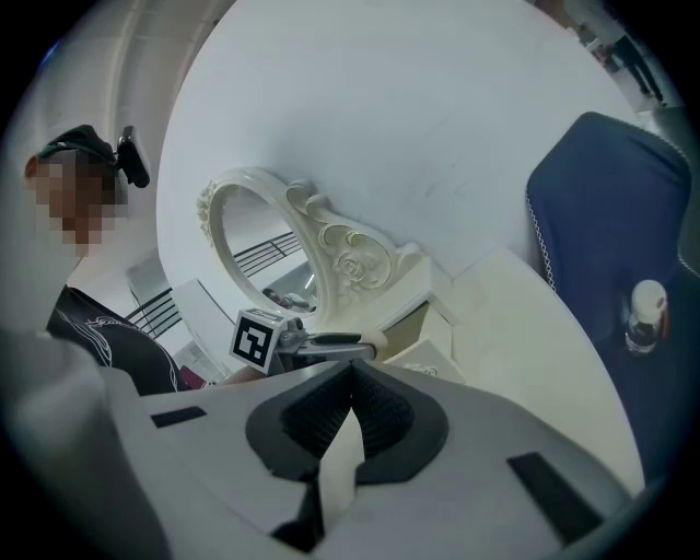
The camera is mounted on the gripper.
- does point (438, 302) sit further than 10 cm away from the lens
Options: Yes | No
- Yes
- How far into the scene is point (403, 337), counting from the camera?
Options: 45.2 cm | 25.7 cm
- 25.7 cm
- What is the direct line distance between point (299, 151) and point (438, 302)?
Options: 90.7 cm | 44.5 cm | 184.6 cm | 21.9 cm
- 44.5 cm
